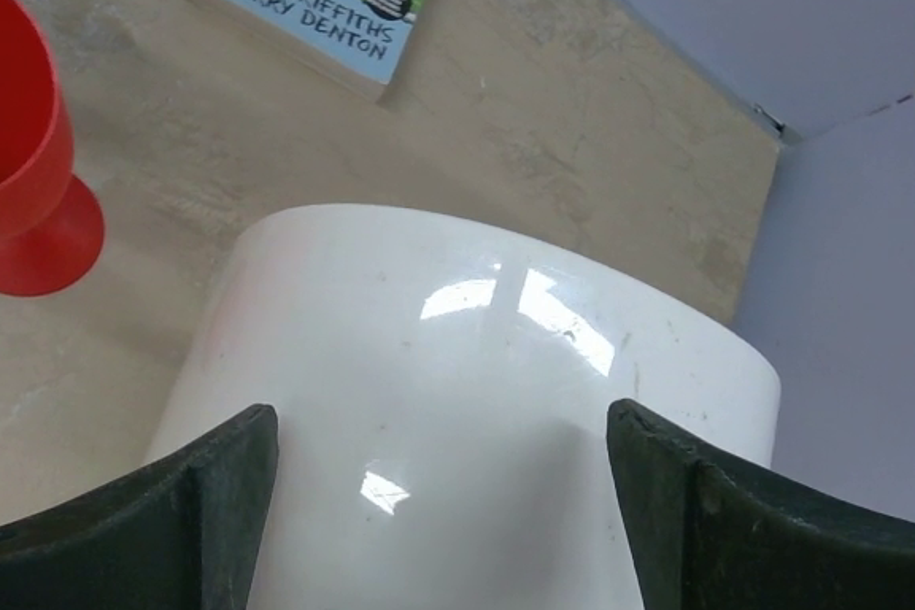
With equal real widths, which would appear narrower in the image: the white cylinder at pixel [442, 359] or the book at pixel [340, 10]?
the book
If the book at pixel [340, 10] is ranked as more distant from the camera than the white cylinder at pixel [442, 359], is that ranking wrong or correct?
correct
